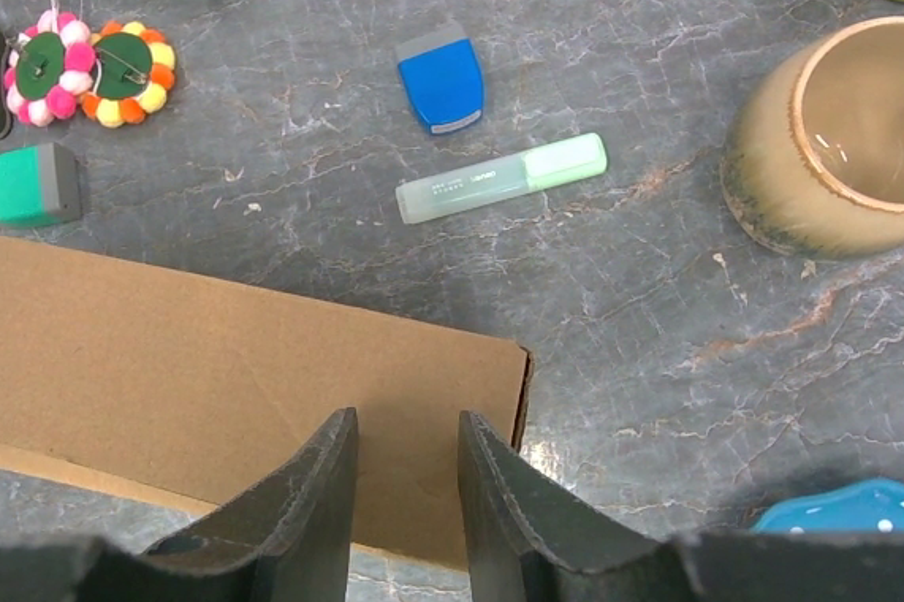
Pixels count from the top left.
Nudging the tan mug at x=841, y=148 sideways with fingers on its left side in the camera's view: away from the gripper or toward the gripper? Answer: away from the gripper
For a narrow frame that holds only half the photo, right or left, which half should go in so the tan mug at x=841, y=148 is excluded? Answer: left
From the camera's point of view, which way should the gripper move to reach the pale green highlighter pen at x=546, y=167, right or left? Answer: right
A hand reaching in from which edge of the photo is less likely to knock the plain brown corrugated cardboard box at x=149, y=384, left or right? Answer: right
